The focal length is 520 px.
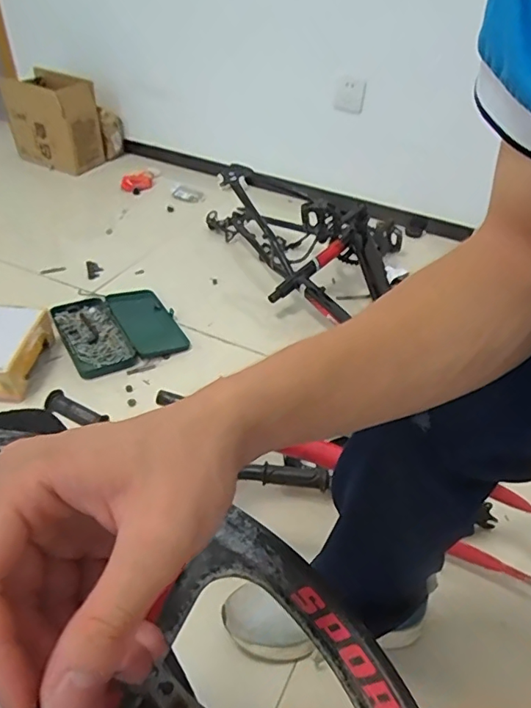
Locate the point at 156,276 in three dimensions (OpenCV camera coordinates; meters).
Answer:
(-0.284, -0.199, 1.388)

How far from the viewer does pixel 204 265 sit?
1436 mm

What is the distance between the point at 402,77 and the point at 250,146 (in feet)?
2.602

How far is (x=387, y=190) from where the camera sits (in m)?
1.692

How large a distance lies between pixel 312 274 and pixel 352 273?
17.2 cm

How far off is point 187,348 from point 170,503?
1.004 m

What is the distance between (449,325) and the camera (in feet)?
0.888

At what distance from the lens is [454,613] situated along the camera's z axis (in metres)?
0.719

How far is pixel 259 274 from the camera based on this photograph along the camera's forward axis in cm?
145.1

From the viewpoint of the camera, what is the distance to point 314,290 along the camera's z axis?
49.04 inches

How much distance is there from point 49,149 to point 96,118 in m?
0.188

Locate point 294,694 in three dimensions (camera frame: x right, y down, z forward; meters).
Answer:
(0.037, 0.443, 0.633)

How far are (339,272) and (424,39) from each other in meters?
0.708

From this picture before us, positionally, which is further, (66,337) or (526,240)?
(66,337)

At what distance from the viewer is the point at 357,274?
4.677 ft

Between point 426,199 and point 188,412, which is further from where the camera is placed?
point 426,199

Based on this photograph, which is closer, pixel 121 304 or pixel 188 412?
pixel 188 412

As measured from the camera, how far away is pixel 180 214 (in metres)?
1.662

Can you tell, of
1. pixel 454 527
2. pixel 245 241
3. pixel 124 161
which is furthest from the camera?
pixel 124 161

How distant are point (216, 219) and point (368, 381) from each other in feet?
4.602

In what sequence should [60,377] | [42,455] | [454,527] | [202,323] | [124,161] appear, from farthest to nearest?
[124,161], [202,323], [60,377], [454,527], [42,455]

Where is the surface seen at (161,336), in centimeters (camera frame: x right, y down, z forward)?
(-23.3, -3.6, 118.1)

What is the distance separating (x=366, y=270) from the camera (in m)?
1.356
